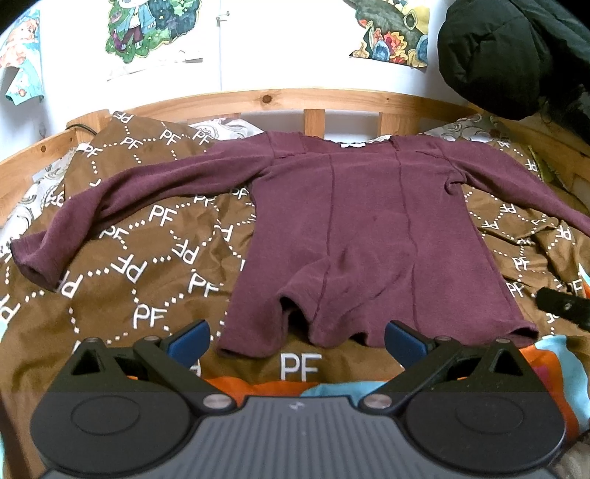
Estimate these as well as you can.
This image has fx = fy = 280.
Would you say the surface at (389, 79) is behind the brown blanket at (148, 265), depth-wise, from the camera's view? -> yes
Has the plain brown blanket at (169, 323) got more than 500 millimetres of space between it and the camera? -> This image doesn't seem to have a plain brown blanket in it.
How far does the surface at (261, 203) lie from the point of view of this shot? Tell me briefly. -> Its depth is about 391 millimetres.
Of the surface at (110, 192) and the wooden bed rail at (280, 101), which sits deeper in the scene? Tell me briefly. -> The wooden bed rail at (280, 101) is deeper.
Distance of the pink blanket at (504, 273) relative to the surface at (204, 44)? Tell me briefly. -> I'd need a view that shows the pink blanket, and this one doesn't.
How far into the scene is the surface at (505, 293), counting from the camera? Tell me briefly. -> It's roughly 269 millimetres from the lens.
